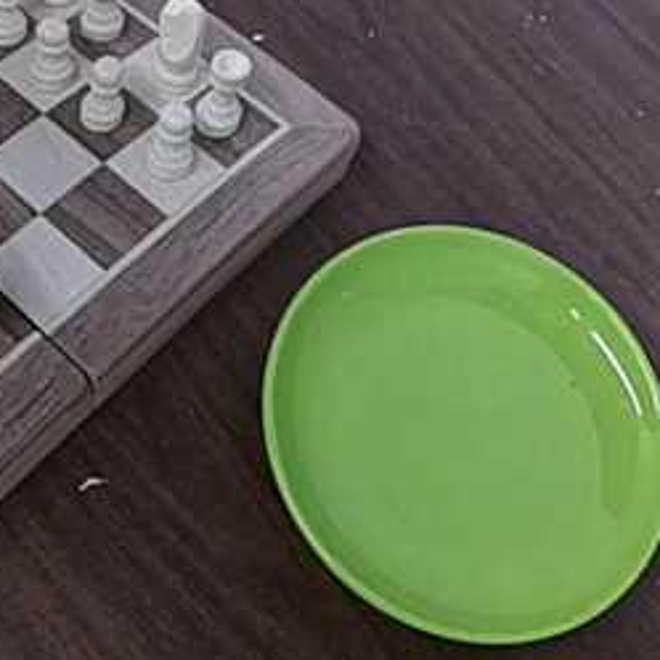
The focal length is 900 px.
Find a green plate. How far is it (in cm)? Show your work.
Position in the image: (465, 417)
Edges: (313, 281), (624, 592)
Span in pixels = sqrt((624 - 313)^2 + (592 - 281)^2) = 440 px
True span ≈ 14.8 cm
Distance from the camera = focal length * true span / span in pixels = 900 * 14.8 / 440 = 30.3 cm
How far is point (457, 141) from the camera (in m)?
0.372
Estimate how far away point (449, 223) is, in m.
0.352
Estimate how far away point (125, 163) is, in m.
0.295
